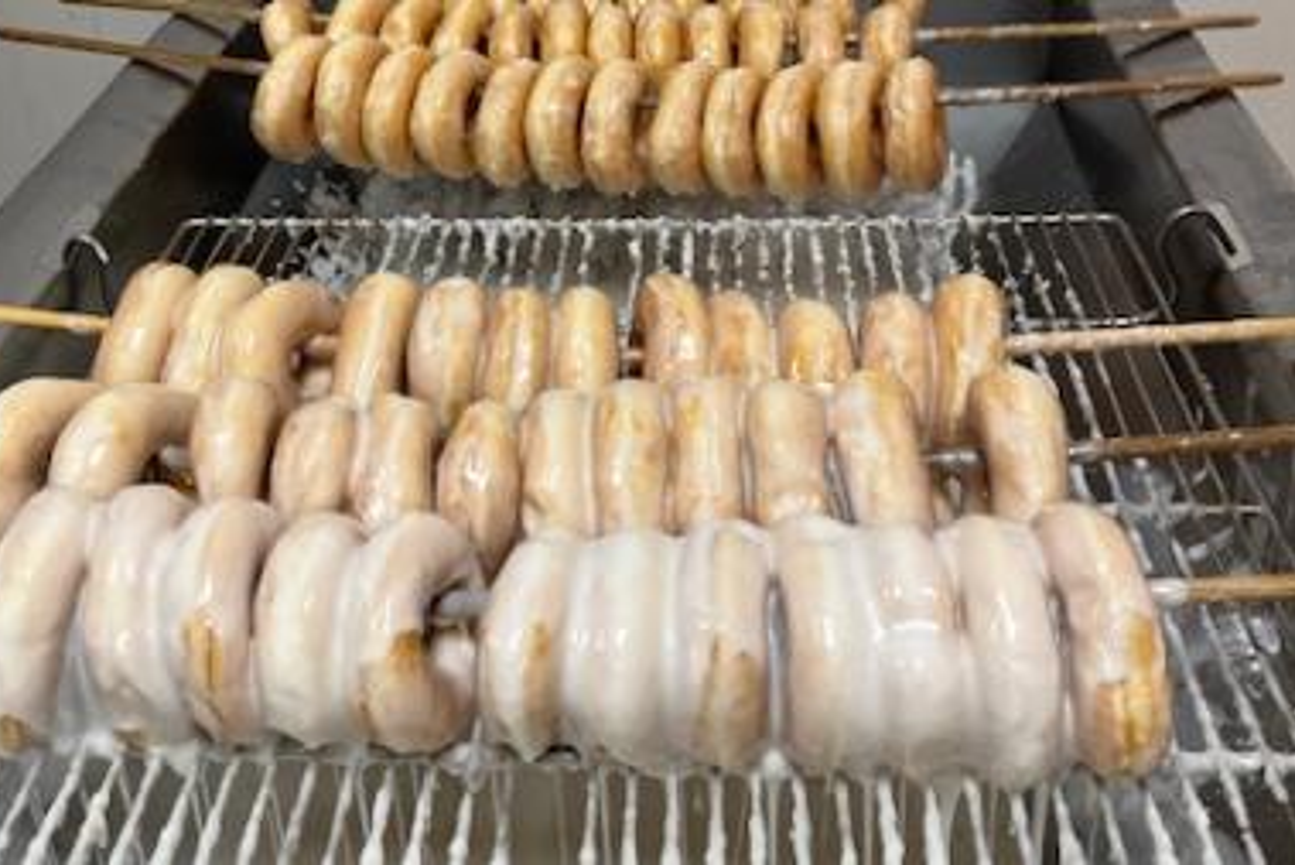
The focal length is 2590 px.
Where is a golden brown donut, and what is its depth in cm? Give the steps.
Pixel: (613, 128)
Edge pixels: (613, 193), (616, 63)
Span in the image = √((616 - 613)² + (193 - 63)²) = 130 px
True span ≈ 7.5 cm
Depth = focal length · true span / span in the image = 2590 · 7.5 / 130 = 149.4 cm
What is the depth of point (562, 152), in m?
1.512
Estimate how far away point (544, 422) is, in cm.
117.3
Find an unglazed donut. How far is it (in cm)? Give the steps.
Pixel: (852, 128)
Edge pixels: (849, 63), (852, 196)
Span in the image = √((852 - 849)² + (196 - 63)²) = 133 px
True span ≈ 7.6 cm
Depth = focal length · true span / span in the image = 2590 · 7.6 / 133 = 148.0 cm
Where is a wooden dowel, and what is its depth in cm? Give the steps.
Pixel: (1084, 29)
Edge pixels: (917, 35), (1255, 18)
Span in the image = √((1255 - 917)² + (35 - 18)²) = 338 px
True span ≈ 21.1 cm
Depth = focal length · true span / span in the image = 2590 · 21.1 / 338 = 161.7 cm
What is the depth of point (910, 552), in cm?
107.8
